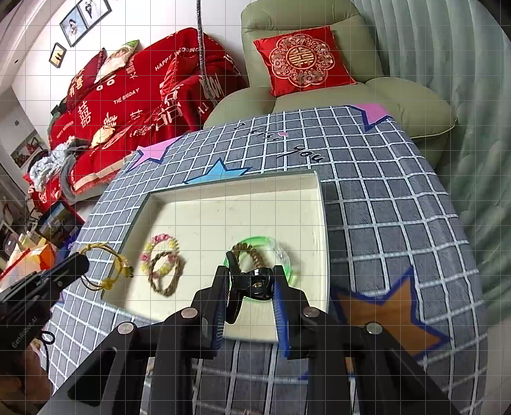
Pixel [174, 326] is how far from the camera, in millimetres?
approx. 61 millimetres
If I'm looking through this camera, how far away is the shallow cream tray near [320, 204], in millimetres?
approx. 255 millimetres
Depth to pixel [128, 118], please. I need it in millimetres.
approx. 1446 millimetres
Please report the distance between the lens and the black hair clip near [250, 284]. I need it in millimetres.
approx. 115 millimetres
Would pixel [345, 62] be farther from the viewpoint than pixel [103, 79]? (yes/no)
no
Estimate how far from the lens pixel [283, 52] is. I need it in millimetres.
approx. 823 millimetres
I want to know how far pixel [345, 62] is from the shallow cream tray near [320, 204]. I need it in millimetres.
approx. 1001 millimetres
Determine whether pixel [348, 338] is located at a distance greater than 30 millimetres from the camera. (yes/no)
yes
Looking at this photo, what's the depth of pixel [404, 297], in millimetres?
approx. 169 millimetres
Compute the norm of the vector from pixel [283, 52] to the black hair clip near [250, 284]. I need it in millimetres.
approx. 1079 millimetres
